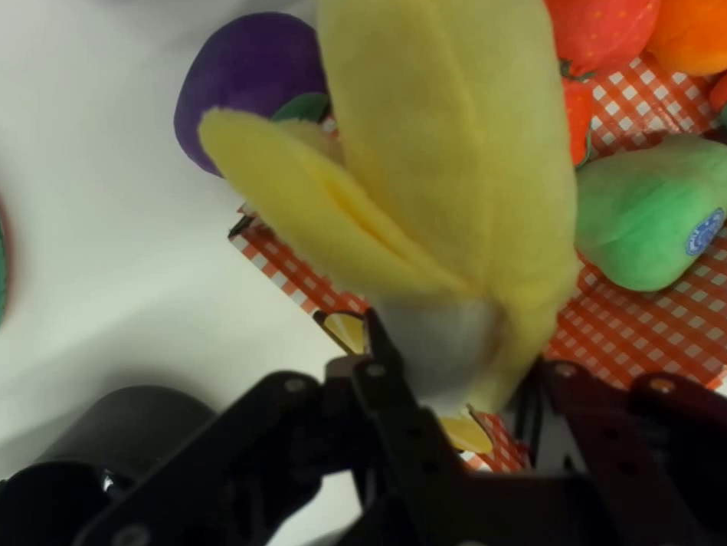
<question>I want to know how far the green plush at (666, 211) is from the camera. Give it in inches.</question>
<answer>About 9.6 in</answer>
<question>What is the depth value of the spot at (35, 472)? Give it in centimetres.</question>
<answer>About 26.1 cm</answer>
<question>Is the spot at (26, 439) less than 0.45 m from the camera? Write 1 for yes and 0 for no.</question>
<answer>1</answer>
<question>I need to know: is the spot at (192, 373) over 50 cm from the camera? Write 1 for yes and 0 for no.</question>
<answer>0</answer>
